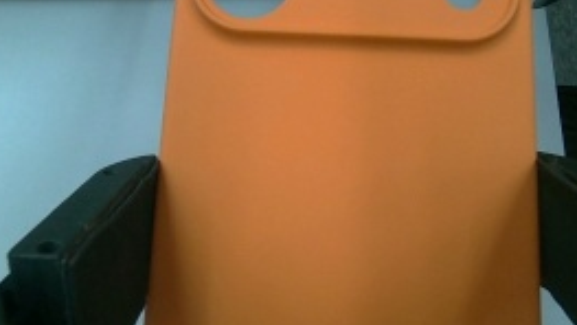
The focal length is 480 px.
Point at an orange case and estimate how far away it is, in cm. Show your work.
Location: (343, 293)
Endpoints: (161, 153), (534, 153)
Size in the image = 534 − 161 = 373 px
Actual size ≈ 6.7 cm
Distance = focal length × actual size ÷ size in the image = 480 × 6.7 ÷ 373 = 8.6 cm
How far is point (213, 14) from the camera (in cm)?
8.8
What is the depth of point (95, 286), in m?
0.063
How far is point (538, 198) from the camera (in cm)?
8.5
